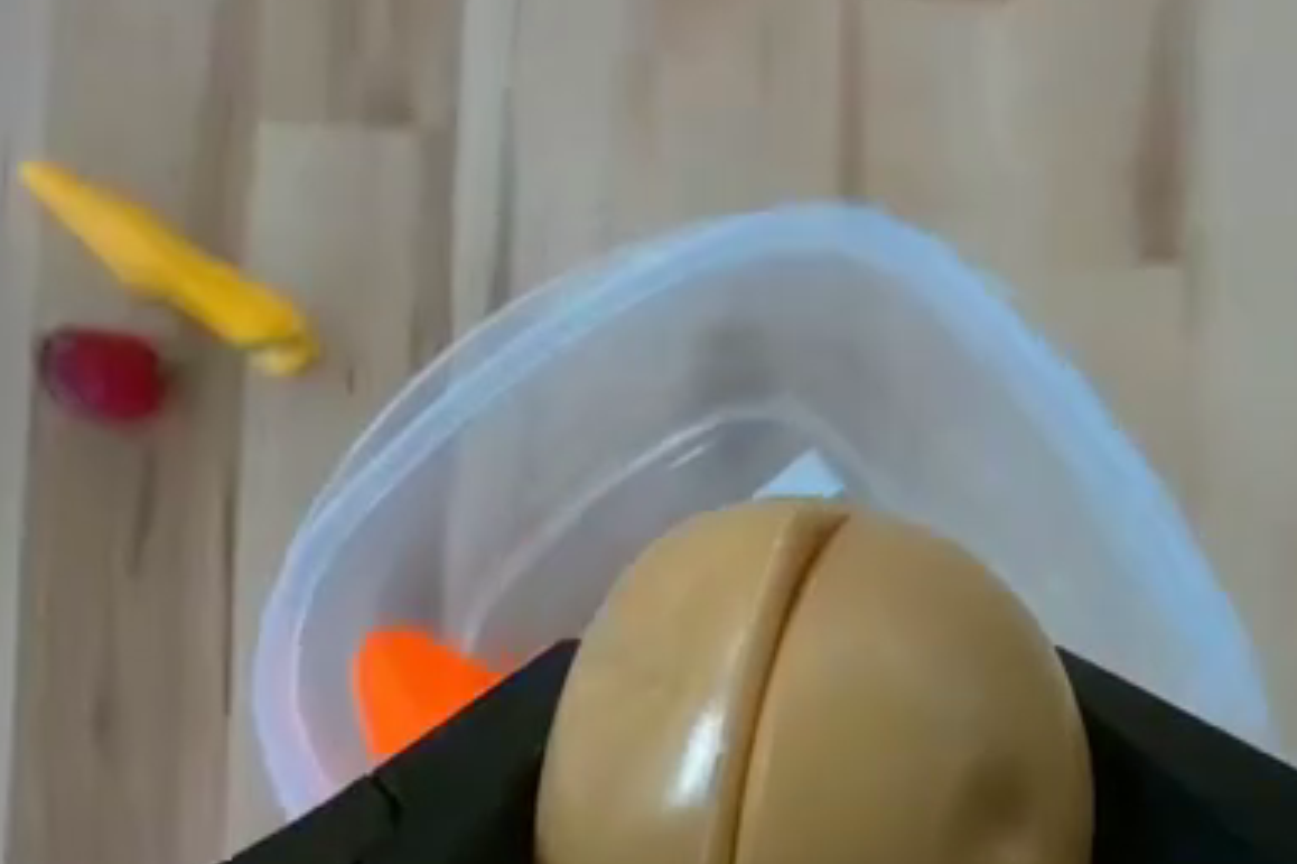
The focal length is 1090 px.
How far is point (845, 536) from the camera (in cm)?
8.6
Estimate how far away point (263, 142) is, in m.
0.239
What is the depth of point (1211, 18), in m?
0.274
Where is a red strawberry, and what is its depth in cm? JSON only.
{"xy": [99, 364], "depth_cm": 22.1}
